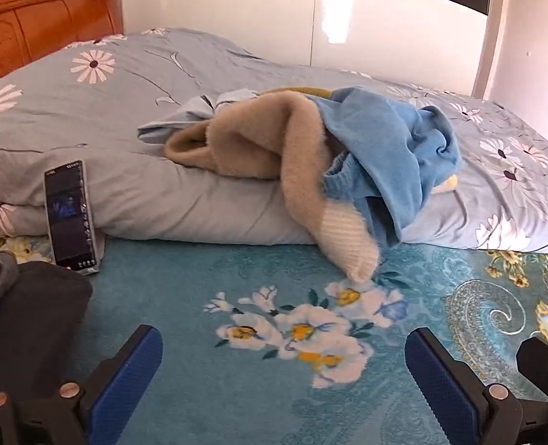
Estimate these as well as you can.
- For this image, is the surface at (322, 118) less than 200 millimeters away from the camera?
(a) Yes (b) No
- b
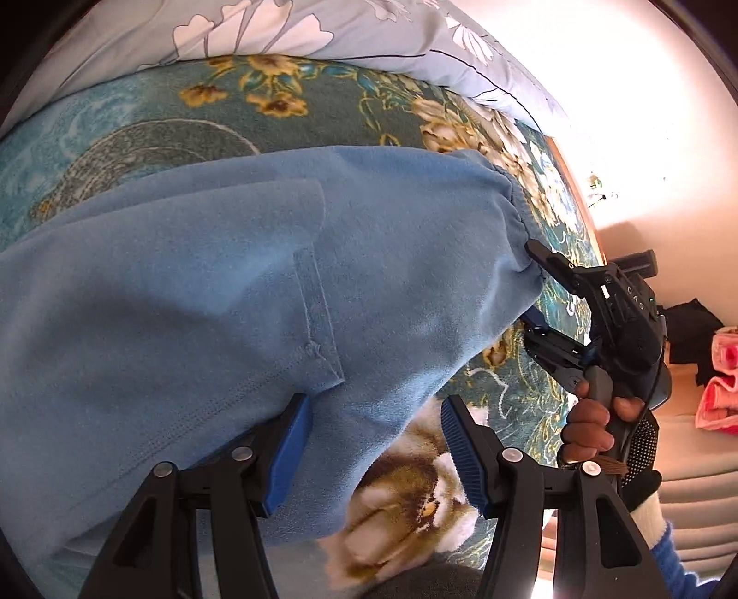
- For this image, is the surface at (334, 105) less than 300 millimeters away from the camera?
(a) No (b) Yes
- b
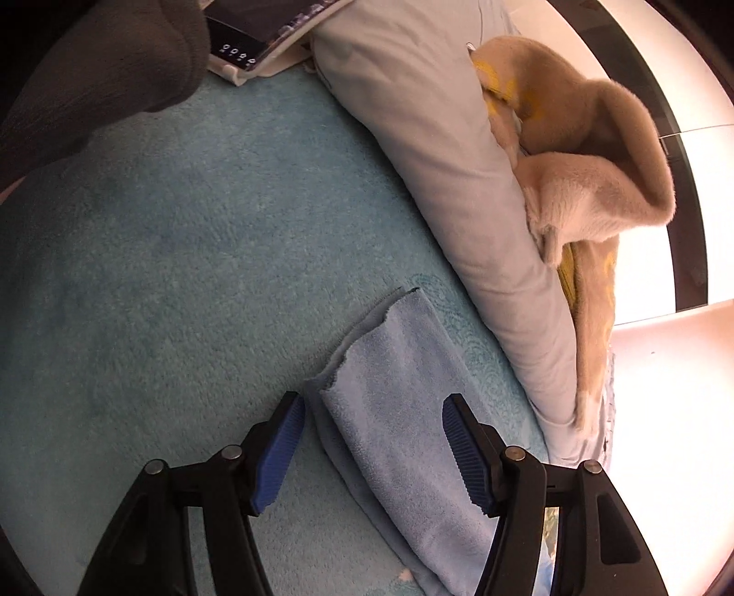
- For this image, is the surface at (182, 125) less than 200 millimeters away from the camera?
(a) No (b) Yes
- b
